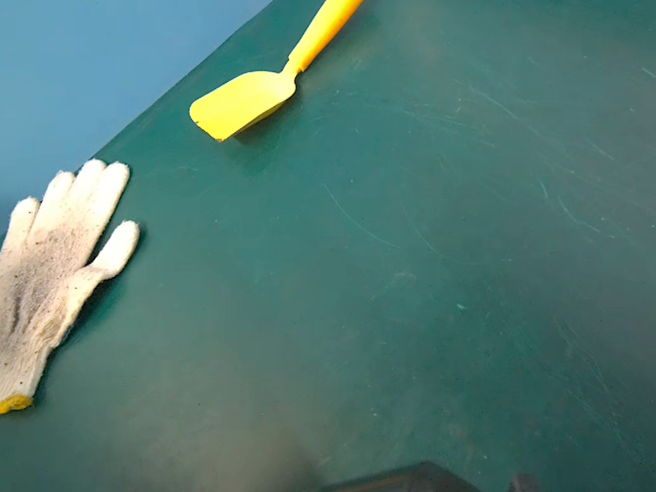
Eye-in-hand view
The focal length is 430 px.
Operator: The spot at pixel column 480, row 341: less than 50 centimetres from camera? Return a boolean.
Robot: true
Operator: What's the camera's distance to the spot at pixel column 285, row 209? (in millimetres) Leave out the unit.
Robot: 342
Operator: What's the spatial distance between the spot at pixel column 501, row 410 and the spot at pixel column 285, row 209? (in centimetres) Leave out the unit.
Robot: 20.9
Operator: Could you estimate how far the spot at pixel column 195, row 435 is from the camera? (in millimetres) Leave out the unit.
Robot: 279
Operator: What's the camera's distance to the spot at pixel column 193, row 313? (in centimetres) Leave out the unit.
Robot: 33.0
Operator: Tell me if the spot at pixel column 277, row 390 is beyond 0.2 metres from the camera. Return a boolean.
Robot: true
